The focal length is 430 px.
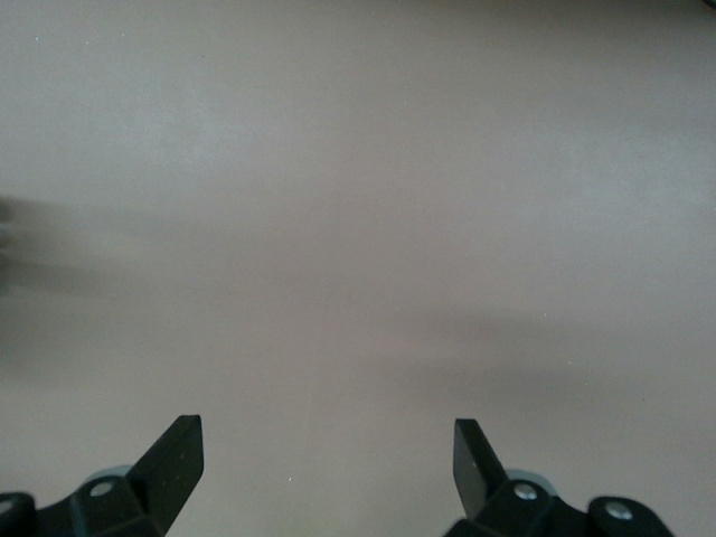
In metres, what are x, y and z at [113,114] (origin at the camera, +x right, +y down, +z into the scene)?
(-0.310, -0.195, 0.537)

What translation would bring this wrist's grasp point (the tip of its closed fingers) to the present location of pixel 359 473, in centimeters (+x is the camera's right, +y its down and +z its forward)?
(0.9, 23.3, 45.6)

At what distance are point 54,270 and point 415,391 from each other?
50.9cm

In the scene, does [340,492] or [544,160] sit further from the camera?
[340,492]

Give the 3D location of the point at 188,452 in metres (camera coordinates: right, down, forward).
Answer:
(-0.056, 0.059, 0.139)

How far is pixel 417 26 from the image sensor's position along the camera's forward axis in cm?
53.1

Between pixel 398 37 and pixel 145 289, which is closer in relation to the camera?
pixel 398 37

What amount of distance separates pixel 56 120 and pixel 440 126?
0.482 metres

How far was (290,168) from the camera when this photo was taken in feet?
1.810

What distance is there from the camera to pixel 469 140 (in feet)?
1.815

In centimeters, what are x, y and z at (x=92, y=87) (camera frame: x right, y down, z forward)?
(-33.3, -22.6, 53.2)

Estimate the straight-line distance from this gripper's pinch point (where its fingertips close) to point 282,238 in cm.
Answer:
42.3

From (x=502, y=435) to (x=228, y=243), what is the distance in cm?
46.7

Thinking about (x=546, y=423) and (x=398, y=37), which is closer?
(x=398, y=37)

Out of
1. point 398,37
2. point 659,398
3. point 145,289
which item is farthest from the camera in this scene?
point 659,398

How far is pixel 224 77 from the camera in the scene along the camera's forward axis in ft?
1.751

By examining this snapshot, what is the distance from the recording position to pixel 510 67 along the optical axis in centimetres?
54.1

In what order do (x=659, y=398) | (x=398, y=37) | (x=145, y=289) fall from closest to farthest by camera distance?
(x=398, y=37) → (x=145, y=289) → (x=659, y=398)

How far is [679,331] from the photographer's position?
601 mm

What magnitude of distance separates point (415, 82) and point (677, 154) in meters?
0.359

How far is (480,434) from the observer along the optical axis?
0.443ft

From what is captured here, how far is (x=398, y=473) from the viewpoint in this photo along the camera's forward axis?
2.040 ft

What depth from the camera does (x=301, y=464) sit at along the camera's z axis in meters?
0.616

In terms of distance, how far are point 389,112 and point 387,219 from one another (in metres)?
0.135

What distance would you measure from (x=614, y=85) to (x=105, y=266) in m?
0.699

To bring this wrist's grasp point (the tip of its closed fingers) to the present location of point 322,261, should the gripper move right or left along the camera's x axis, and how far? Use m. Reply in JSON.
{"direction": "left", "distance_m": 0.039}

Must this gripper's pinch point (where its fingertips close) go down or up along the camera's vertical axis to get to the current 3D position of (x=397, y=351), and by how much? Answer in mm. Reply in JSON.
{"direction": "down", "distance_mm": 52}
